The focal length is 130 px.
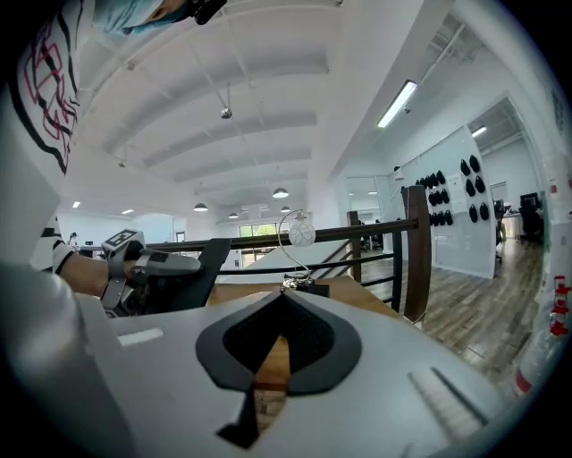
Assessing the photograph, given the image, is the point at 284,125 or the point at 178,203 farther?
the point at 178,203

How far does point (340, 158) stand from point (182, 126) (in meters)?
3.876

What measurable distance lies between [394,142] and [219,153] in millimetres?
5177

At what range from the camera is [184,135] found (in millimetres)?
2782

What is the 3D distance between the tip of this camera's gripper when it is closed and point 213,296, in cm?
80.1

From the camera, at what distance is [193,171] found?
4.183m

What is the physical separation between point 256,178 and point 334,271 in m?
4.535

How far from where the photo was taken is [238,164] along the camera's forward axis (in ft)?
14.455

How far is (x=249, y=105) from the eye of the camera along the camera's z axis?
242.7cm

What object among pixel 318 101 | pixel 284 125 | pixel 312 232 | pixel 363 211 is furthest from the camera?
pixel 363 211

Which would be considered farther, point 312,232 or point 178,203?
point 178,203

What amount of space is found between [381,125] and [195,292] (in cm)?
383.5

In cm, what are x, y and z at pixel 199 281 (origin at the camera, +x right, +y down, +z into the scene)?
(-12.6, 8.3, 17.4)

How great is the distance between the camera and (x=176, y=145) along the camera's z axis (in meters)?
2.979

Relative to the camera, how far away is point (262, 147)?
383.5cm

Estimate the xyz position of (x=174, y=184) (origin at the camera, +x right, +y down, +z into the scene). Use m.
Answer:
(-4.507, -1.689, 4.531)

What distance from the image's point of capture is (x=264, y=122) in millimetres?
3029

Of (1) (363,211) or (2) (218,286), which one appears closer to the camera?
(2) (218,286)

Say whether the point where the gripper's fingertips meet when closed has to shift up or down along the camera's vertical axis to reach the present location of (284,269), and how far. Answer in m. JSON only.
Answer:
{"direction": "down", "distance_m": 0.254}

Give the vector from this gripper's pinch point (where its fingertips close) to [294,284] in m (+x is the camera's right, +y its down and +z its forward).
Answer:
(0.061, 0.263, 0.580)

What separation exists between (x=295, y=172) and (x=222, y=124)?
316.1cm

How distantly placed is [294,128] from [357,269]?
384.3 cm

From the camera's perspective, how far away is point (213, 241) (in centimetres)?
26.0

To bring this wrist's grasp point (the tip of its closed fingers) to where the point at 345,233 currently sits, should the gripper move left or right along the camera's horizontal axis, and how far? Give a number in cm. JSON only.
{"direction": "right", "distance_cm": 43.3}

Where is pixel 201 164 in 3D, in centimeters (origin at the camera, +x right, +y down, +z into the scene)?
(-283.1, -210.8, 396.2)

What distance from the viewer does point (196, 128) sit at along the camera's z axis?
106.17 inches

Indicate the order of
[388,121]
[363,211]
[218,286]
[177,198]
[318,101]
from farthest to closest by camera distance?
[177,198] > [363,211] > [318,101] > [388,121] > [218,286]
